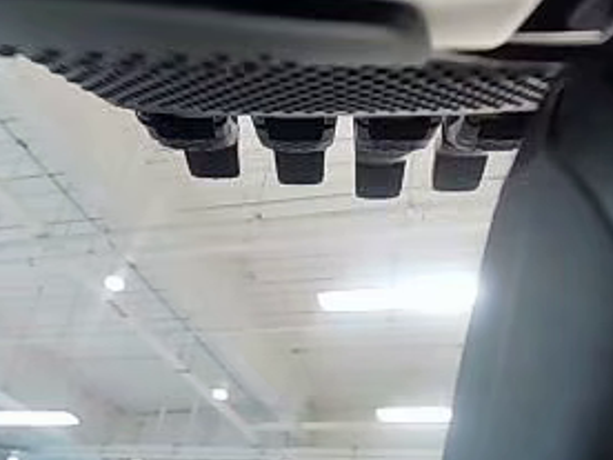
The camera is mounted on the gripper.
closer to camera: the spot at <549, 227> or the spot at <145, 105>?
Answer:
The spot at <549, 227>
Give the depth of the spot at <478, 410> relative to the camera. Answer in centimetres.
Answer:
~5.7 cm
What's the distance to the spot at <569, 318> from the camera position in centimetres?
Answer:
~4.9 cm
Please compute the straight-line distance between the spot at <569, 318> and the spot at <87, 85>. Answer in centimetres.
Answer:
~5.3 cm
The spot at <260, 43> is how far from the spot at <478, 410> in centimetres?
Answer:
~3.7 cm
camera to the spot at <260, 43> distance pls
Answer in centimetres.
Answer:
~5.6 cm
